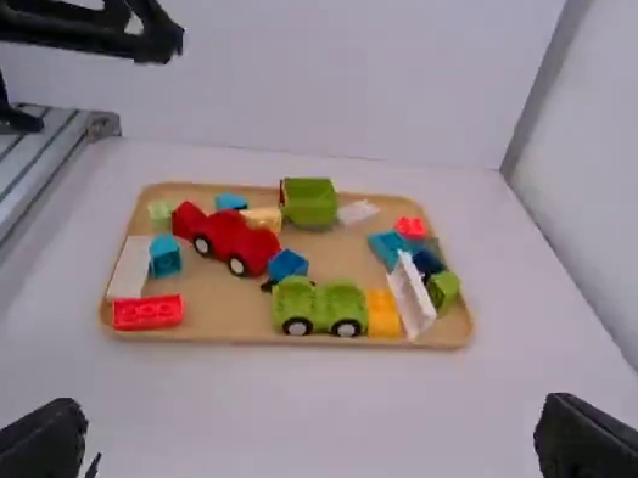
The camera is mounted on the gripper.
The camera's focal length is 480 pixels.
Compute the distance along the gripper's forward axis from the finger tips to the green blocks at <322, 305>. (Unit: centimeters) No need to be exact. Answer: 33cm
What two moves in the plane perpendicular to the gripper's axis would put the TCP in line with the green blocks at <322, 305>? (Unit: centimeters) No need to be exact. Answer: right 1cm / down 19cm
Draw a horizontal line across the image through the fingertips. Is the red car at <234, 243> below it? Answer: no
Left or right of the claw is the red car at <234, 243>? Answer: left
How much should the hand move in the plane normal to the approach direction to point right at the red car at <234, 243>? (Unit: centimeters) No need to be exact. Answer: left 9cm / down 15cm
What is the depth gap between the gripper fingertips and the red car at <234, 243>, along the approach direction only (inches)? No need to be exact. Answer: 16in
